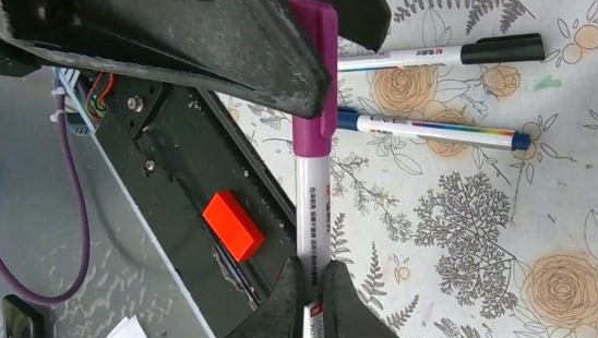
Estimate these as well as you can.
<question>What's the depth to the spot at x=576, y=296? Roughly is fine. Reply in plain English.</question>
<answer>Along the camera's viewing axis, the spot at x=576, y=296 is 23 cm out.</answer>
<question>Does the camera see the spot at x=446, y=244 from a shorter distance than the spot at x=222, y=157?</question>
<answer>yes</answer>
<question>Depth ordering question: the spot at x=596, y=230 in front of the spot at x=165, y=75 relative to the camera?</question>
<answer>no</answer>
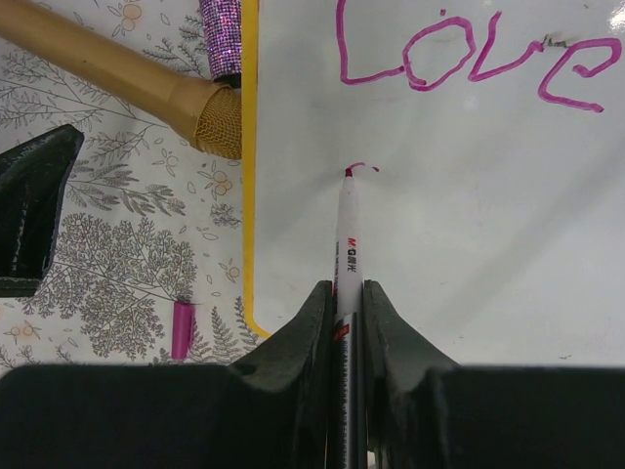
<question>What's the depth to the spot at x=492, y=280? Roughly is fine. Reply in plain English.</question>
<answer>Along the camera's viewing axis, the spot at x=492, y=280 is 22 cm out.</answer>
<question>Does the camera see the spot at x=433, y=86 from a shorter distance than the spot at x=72, y=176?</question>
<answer>yes</answer>
<question>Depth ordering question: the spot at x=328, y=51 in front of the spot at x=101, y=259 relative to the camera?</question>
<answer>yes</answer>
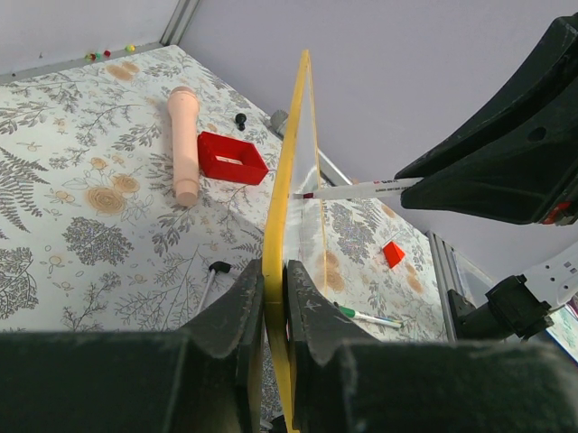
<question>What's the depth to the spot at x=275, y=100? Roughly is fine. Reply in plain English.</question>
<answer>Along the camera's viewing axis, the spot at x=275, y=100 is 86 cm out.</answer>
<question>Does the camera see the spot at x=421, y=206 from a shorter distance than the spot at x=115, y=253?</question>
<answer>yes</answer>
<question>Depth ordering question: the spot at x=191, y=58 in front of the spot at x=542, y=96 relative to the camera?</question>
<answer>no</answer>
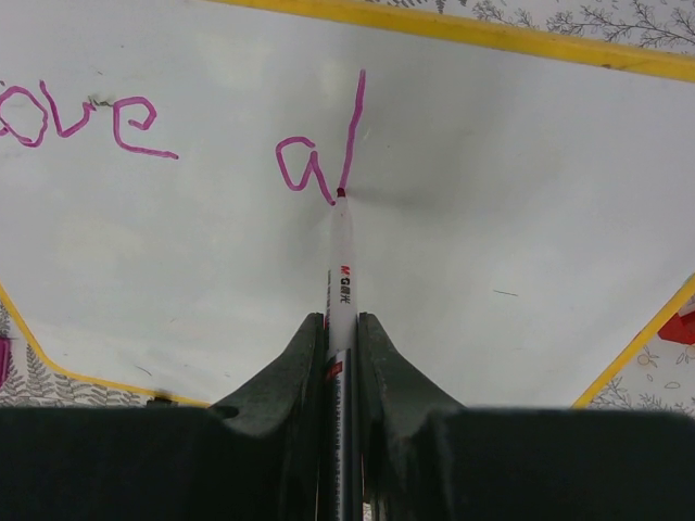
<question>What's the depth to the spot at x=66, y=364? Roughly is fine. Reply in plain English.</question>
<answer>Along the camera's viewing axis, the spot at x=66, y=364 is 33 cm out.</answer>
<question>Does the camera see the spot at x=95, y=106 from a shorter distance than the spot at x=272, y=313?</question>
<answer>yes</answer>
<question>Depth ordering question: the spot at x=261, y=420 in front of the spot at x=565, y=295 relative to the camera?</question>
<answer>yes</answer>
